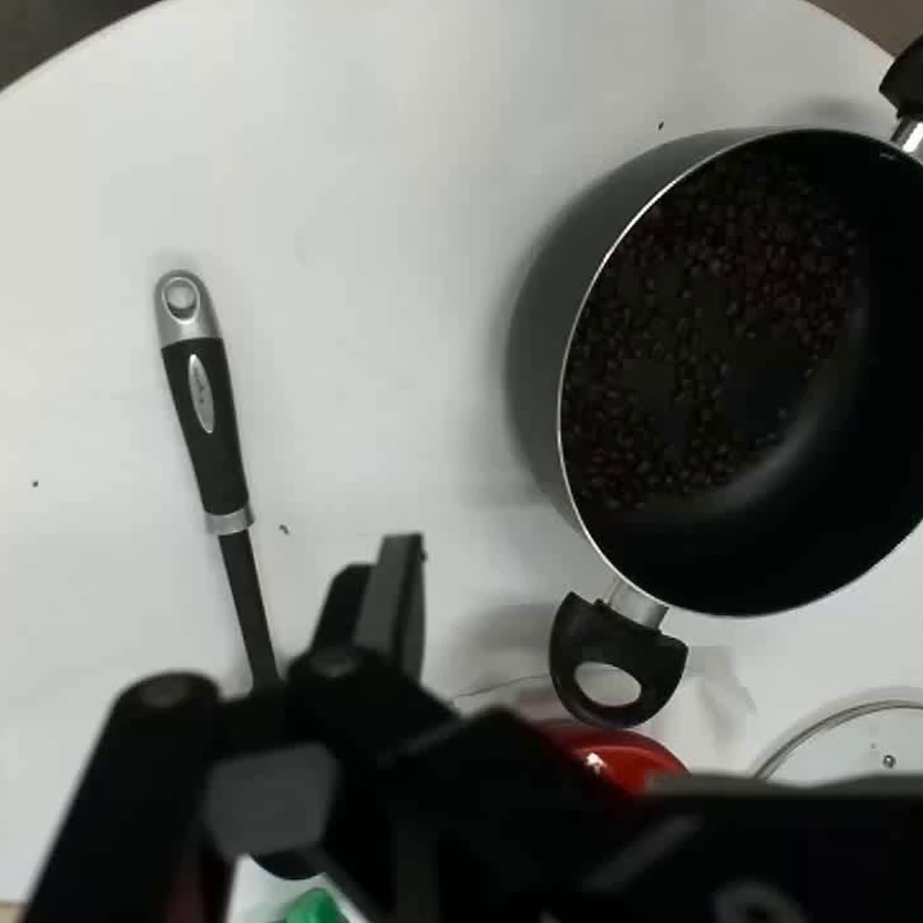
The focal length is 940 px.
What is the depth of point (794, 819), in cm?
9.3
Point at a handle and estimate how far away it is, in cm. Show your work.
Location: (599, 636)
Opposite edges: (550, 640), (668, 699)
Size in pixels = sqrt((668 - 550)^2 + (699 - 640)^2) = 132 px
Actual size: about 7.4 cm
Distance from the camera = focal length * actual size / size in pixels = 940 * 7.4 / 132 = 52.7 cm
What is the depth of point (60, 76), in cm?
40.7
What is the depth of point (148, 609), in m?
0.491
